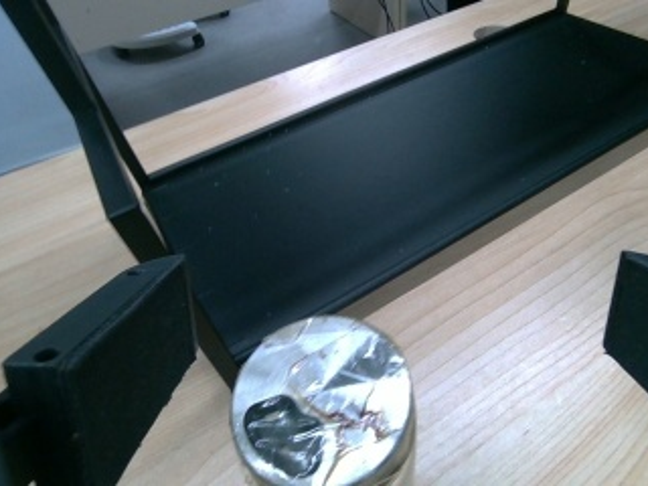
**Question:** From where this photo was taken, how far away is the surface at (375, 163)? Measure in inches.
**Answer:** 13.6 inches

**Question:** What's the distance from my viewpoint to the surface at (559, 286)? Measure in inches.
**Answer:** 10.4 inches

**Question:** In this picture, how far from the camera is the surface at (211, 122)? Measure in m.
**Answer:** 0.440 meters

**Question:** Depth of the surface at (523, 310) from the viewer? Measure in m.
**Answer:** 0.257 meters

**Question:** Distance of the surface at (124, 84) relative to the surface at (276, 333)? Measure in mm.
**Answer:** 1904 millimeters

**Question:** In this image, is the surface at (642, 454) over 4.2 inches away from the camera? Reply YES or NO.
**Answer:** YES

